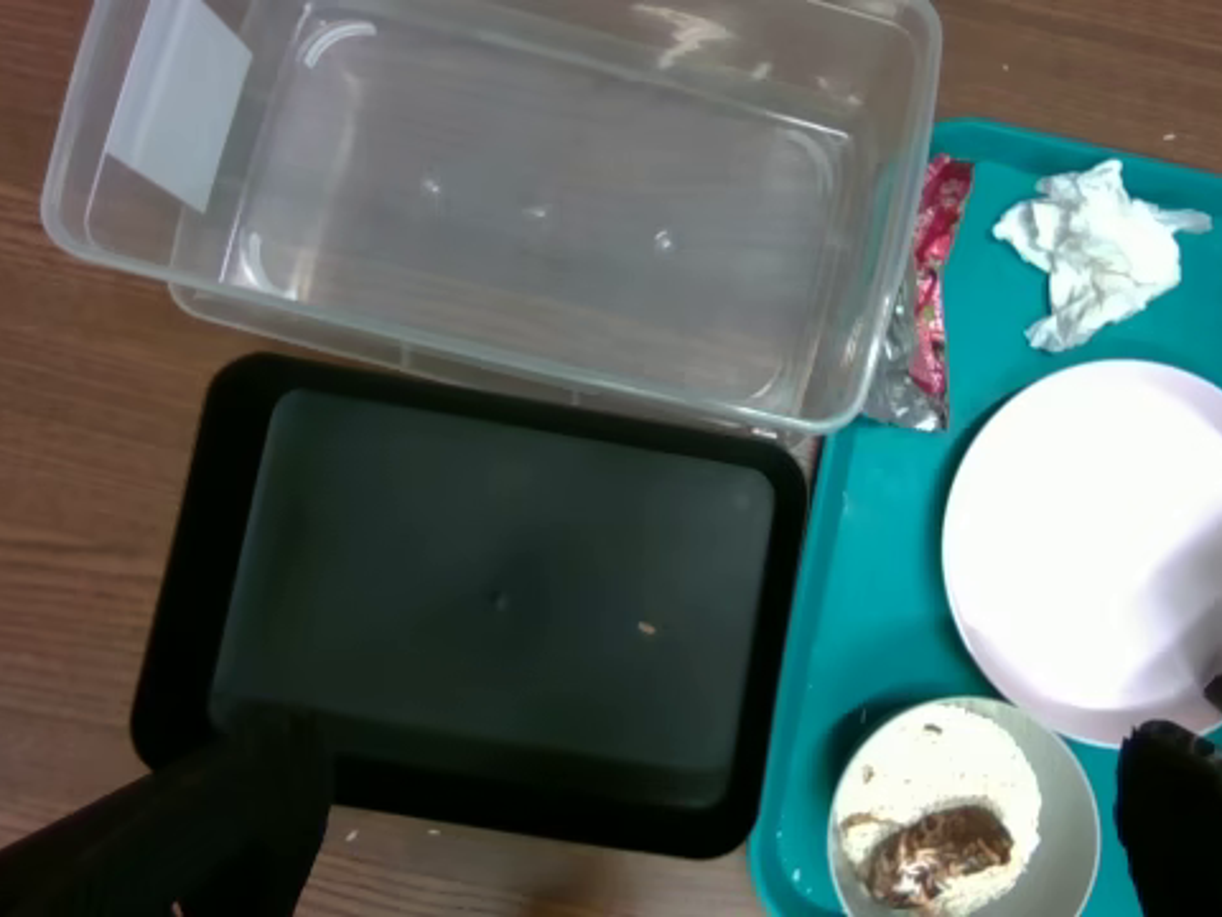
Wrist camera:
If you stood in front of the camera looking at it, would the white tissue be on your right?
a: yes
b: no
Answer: b
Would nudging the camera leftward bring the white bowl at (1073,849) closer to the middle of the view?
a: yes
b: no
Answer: b
